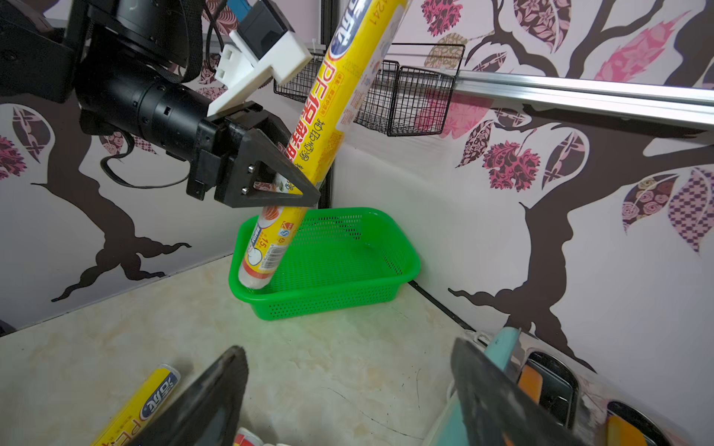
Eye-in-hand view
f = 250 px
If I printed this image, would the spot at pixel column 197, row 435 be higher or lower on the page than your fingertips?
Lower.

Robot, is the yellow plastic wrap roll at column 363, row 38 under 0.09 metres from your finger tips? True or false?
False.

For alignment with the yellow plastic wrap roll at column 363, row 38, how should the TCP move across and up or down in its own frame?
Right by 0.010 metres; up by 0.115 metres.

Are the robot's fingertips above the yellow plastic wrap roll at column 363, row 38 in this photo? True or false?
False.

